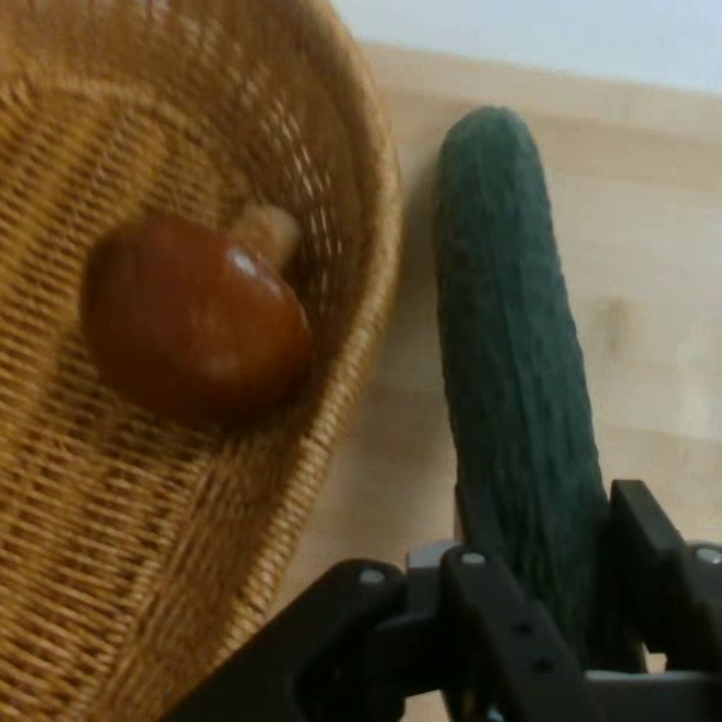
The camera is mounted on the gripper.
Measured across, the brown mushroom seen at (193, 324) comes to 7cm.
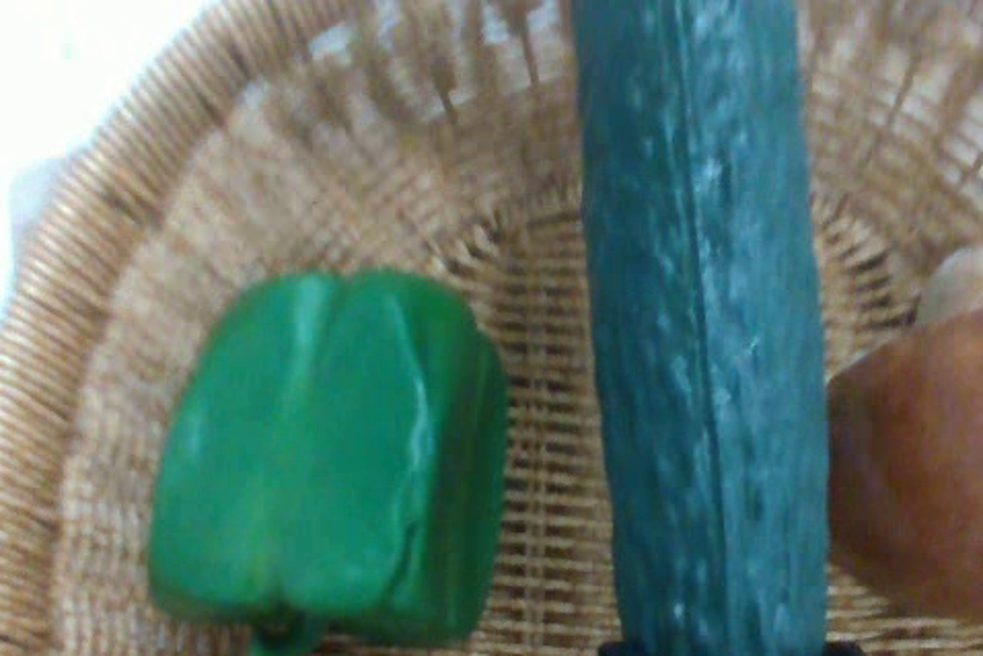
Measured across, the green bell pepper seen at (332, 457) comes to 8cm.
